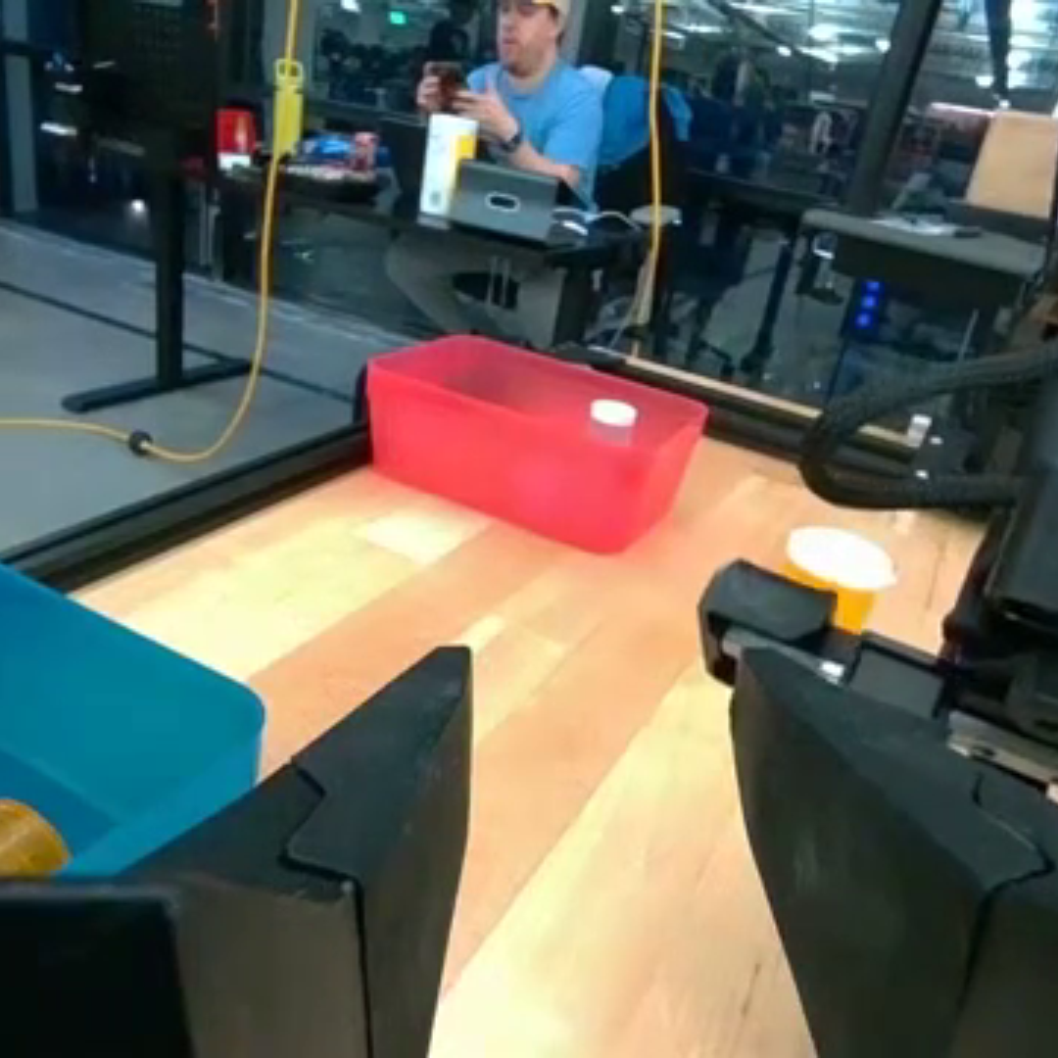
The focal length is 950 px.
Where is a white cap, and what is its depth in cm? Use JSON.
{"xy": [833, 553], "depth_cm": 42.8}
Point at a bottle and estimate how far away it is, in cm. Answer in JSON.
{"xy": [1, 841], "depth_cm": 23.1}
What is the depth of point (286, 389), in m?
3.232
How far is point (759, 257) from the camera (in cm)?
319.1
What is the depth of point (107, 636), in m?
0.285
